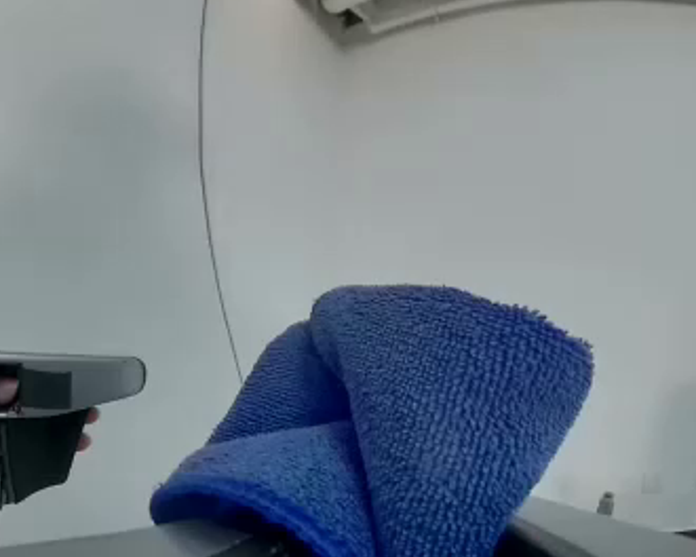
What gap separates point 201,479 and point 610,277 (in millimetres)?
1345

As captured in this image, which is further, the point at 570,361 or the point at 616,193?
the point at 616,193

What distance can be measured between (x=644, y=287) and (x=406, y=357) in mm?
1347

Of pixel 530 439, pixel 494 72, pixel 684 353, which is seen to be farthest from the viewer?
pixel 494 72

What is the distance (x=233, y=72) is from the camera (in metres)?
0.950

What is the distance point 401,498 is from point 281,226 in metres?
1.097

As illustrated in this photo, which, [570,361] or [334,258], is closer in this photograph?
[570,361]

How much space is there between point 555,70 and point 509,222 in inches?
28.86

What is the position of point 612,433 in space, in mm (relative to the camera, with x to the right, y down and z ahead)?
(1023, 583, 879)

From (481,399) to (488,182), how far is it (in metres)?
1.338

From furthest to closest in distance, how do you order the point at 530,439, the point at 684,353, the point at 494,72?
1. the point at 494,72
2. the point at 684,353
3. the point at 530,439

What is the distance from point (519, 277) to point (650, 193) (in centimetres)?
63.5

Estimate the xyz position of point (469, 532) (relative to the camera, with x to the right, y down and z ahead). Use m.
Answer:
(0.026, 0.057, 0.054)

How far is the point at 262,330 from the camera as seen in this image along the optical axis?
3.171 ft

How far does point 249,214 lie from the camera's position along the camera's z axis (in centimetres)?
98.6

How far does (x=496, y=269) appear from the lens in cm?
117.1

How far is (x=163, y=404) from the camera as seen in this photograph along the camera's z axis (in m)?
0.651

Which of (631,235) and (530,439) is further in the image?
(631,235)

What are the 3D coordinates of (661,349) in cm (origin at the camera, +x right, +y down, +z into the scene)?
(116.5, 22.5, 82.6)

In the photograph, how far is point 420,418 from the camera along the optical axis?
6.6 cm

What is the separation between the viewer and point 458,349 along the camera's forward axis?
2.68 inches

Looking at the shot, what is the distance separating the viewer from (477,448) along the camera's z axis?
0.058 metres

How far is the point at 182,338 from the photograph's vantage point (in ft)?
2.394
